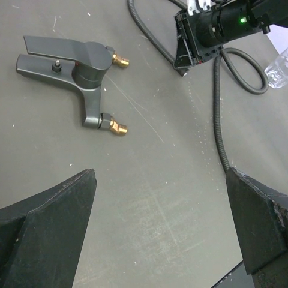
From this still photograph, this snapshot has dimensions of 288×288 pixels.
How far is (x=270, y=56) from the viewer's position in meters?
0.685

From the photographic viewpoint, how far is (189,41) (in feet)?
1.395

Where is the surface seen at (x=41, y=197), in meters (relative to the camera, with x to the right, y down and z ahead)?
(-0.044, 0.023, 0.102)

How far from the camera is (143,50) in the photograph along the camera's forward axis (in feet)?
1.717

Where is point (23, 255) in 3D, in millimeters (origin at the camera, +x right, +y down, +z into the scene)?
(-40, 37, 79)

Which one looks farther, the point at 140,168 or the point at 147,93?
the point at 147,93

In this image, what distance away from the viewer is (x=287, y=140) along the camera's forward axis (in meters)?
0.580

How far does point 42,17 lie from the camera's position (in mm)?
467

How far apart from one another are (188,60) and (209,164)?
0.691 feet

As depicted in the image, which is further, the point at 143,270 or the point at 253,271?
the point at 143,270

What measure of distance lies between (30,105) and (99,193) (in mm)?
186

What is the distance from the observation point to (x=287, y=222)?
69mm

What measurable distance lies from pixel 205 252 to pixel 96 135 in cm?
28.3

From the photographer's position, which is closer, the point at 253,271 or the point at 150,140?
the point at 253,271

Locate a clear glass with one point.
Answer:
(287,65)

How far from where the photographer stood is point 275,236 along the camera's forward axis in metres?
0.076

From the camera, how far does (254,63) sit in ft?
2.065

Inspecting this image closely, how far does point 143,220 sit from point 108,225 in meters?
0.059
